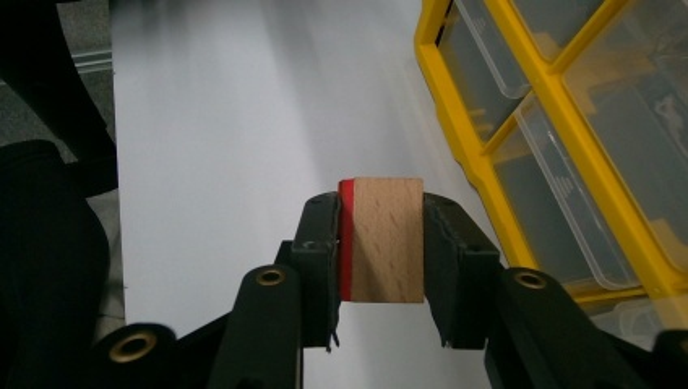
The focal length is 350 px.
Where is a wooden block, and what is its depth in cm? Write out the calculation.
Location: (380, 253)
Opposite edges: (381, 179), (381, 302)
Span in the image = 302 - 179 = 123 px
True span ≈ 2.8 cm
Depth = focal length × true span / span in the image = 350 × 2.8 / 123 = 8.0 cm
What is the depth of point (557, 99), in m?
0.194
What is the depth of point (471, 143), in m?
0.292
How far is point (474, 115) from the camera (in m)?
0.291
